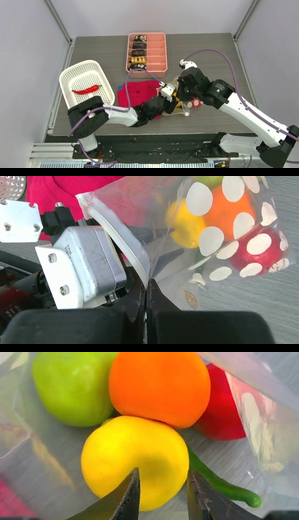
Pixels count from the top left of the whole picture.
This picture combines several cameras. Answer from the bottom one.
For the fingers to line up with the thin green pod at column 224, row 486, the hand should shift 49 mm to the right.
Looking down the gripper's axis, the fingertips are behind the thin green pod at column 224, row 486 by 34 mm.
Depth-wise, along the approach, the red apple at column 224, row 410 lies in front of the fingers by 79 mm.
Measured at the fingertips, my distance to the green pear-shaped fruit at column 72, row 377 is 112 mm.
